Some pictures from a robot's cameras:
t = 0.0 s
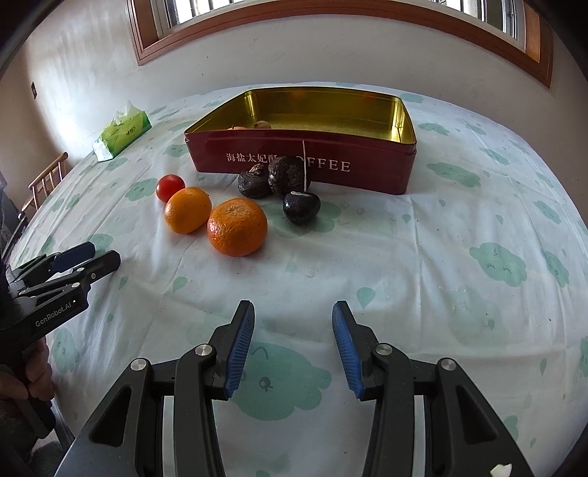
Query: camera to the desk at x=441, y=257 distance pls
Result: 0.141 m
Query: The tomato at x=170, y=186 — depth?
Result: 0.191 m
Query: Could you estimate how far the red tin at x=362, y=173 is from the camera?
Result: 0.181 m
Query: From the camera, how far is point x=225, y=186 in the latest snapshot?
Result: 0.212 m
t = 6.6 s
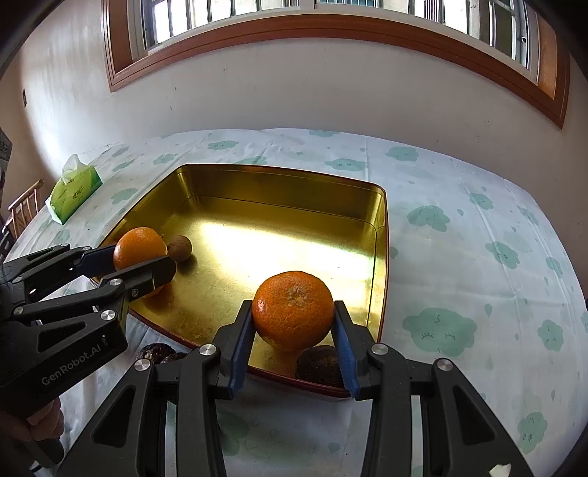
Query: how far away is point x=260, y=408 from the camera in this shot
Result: 0.118 m
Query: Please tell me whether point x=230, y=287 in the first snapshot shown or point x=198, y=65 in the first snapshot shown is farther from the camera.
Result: Point x=198, y=65 in the first snapshot shown
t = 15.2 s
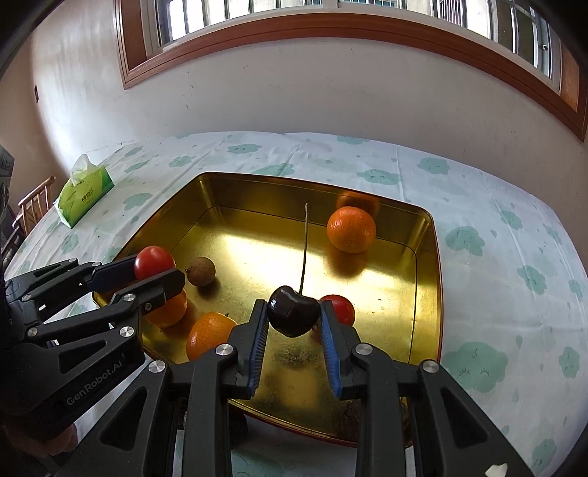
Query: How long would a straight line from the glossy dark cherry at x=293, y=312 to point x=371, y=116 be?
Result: 0.505 m
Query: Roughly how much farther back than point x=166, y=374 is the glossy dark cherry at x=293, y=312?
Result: 0.046 m
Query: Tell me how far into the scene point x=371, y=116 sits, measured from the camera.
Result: 0.435 m
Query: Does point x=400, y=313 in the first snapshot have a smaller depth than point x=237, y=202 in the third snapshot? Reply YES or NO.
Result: YES
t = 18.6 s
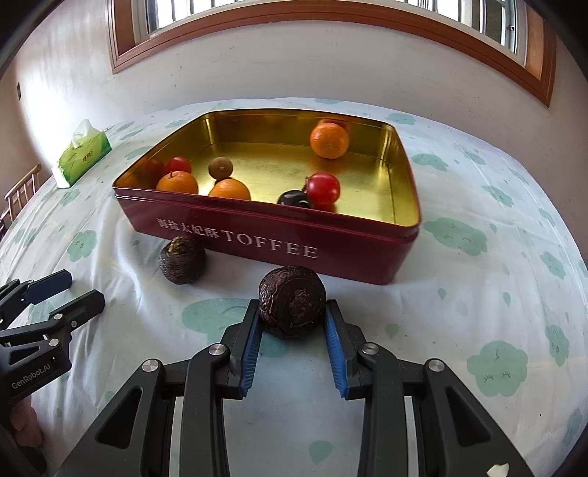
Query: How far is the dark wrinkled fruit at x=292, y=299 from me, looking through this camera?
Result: 0.106 m
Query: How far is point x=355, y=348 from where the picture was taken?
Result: 0.079 m
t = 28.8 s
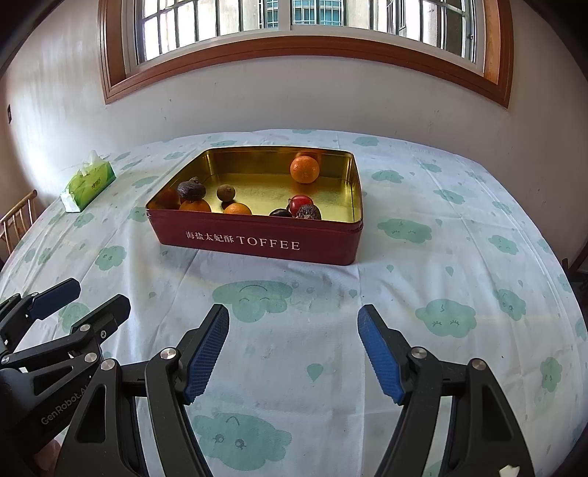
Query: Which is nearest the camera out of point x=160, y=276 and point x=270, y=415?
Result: Point x=270, y=415
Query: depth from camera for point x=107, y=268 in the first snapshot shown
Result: 0.148 m
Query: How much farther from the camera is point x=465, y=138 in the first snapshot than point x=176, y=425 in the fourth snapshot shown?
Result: 0.185 m
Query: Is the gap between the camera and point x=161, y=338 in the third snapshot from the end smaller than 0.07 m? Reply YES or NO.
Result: NO
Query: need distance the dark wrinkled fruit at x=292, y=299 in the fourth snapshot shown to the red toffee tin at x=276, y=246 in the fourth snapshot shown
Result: 0.040 m
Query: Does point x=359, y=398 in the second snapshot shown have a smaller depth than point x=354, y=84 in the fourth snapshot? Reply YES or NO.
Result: YES
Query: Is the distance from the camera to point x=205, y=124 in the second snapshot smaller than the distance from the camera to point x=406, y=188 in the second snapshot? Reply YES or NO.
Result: NO
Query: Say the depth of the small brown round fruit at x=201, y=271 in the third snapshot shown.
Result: 0.171 m
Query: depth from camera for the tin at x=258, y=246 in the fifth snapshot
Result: 0.217 m
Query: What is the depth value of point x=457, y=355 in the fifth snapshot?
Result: 0.141 m
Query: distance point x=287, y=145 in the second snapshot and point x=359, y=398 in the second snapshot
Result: 0.387 m
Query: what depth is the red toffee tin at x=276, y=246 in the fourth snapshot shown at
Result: 0.135 m
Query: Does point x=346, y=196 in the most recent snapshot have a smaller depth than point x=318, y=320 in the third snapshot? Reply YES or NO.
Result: NO
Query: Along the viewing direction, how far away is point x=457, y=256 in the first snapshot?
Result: 0.140 m
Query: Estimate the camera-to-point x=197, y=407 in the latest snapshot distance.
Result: 0.123 m
